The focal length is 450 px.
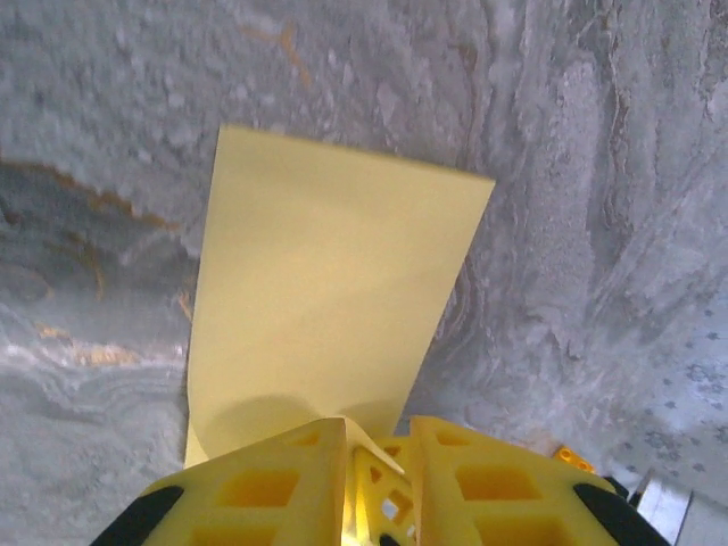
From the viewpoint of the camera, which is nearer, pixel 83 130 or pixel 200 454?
pixel 83 130

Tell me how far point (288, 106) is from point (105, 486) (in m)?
0.114

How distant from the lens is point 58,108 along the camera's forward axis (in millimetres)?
81

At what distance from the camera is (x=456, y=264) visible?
181mm

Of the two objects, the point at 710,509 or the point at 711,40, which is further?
the point at 710,509

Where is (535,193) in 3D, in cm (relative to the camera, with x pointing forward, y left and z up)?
(19.6, -7.3, 3.5)

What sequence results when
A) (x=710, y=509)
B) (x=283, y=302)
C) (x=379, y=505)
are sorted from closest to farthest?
(x=283, y=302) < (x=379, y=505) < (x=710, y=509)

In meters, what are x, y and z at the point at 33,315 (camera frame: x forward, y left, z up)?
(0.093, 0.071, -0.009)

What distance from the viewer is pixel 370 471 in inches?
6.91

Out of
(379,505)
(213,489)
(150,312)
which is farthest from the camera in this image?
(379,505)

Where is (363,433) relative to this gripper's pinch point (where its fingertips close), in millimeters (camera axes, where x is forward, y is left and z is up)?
(88, 4, -30)

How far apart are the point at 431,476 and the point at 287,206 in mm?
79

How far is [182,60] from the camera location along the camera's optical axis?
91 millimetres

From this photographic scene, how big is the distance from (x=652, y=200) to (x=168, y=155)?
0.982 feet

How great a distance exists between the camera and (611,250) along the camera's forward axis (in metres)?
0.280

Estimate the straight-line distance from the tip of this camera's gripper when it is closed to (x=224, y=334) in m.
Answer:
0.056

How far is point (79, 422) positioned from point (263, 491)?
0.218 ft

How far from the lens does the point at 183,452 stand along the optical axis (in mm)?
134

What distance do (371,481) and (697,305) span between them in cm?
53.1

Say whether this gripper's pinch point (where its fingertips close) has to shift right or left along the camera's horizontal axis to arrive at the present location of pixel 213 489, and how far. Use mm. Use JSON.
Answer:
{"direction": "left", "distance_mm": 23}

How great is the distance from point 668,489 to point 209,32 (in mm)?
785

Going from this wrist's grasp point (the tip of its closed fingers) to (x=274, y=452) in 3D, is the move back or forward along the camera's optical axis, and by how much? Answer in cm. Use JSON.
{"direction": "back", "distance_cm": 2.0}

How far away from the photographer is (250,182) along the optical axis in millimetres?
111

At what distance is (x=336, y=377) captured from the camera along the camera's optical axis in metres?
0.162

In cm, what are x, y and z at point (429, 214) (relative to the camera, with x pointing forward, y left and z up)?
(15.7, -2.1, 2.1)

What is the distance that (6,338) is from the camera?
92 millimetres

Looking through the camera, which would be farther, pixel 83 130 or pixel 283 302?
pixel 283 302
